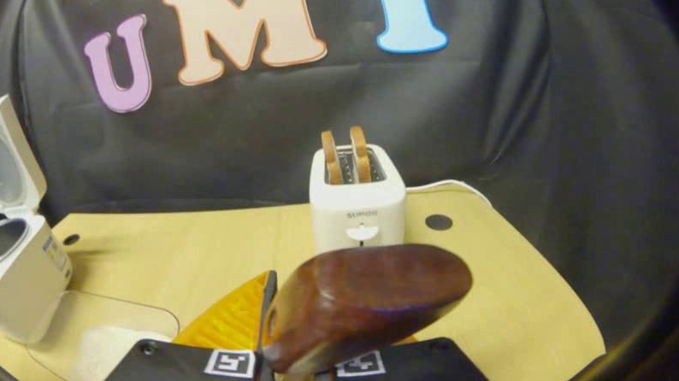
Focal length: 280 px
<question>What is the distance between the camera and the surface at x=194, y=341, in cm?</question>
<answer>7.7</answer>
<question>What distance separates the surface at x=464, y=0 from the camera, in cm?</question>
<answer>46.7</answer>
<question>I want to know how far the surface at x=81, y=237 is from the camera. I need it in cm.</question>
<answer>47.5</answer>
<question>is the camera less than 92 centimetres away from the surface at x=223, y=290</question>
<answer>Yes.</answer>
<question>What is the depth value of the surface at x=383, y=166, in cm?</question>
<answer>39.3</answer>
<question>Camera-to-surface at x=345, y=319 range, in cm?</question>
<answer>4.8</answer>
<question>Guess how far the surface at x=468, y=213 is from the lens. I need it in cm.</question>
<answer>51.3</answer>
